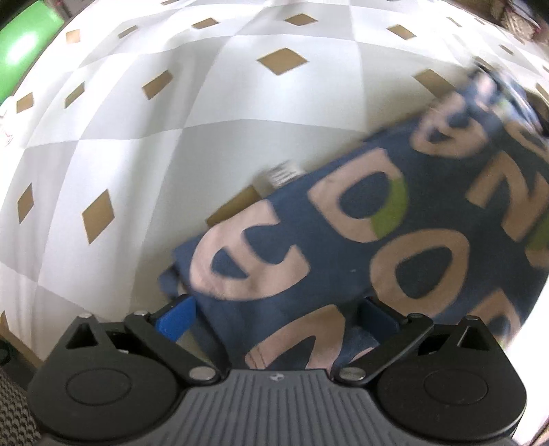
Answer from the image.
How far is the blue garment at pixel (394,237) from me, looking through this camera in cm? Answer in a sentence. The camera is 15.4 cm from the blue garment at pixel (394,237).
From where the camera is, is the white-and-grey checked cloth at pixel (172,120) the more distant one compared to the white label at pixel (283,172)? yes
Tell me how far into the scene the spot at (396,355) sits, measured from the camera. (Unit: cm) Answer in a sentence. The spot at (396,355) sits about 6.9 cm away.
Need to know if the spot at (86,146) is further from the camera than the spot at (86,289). yes
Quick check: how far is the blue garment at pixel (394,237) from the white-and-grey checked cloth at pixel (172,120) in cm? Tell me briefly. approx 23.4 cm
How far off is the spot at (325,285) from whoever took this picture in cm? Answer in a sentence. It's about 15.3 cm away.
